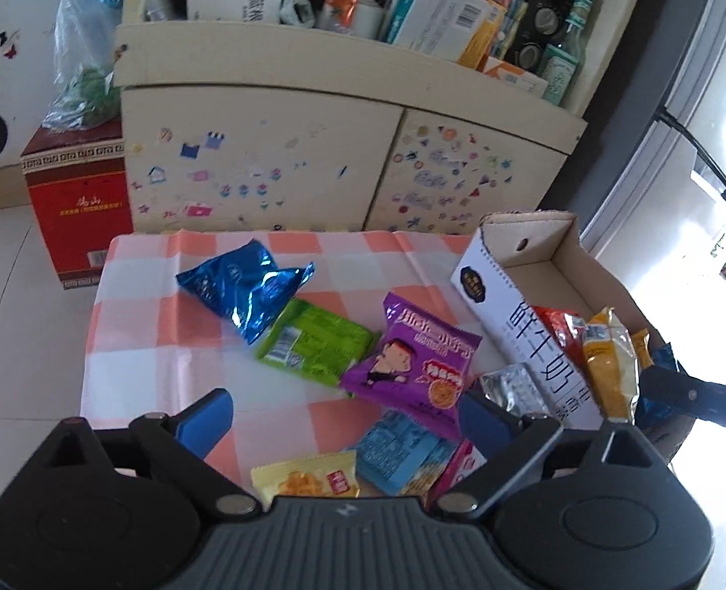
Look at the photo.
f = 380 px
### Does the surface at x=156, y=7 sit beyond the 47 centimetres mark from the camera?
No

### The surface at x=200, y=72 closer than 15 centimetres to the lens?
No

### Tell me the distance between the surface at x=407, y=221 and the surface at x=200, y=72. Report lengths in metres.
0.29 metres

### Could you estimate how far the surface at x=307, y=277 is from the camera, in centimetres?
31 centimetres

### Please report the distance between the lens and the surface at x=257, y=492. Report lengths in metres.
0.21 metres

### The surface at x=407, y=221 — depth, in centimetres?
46 centimetres

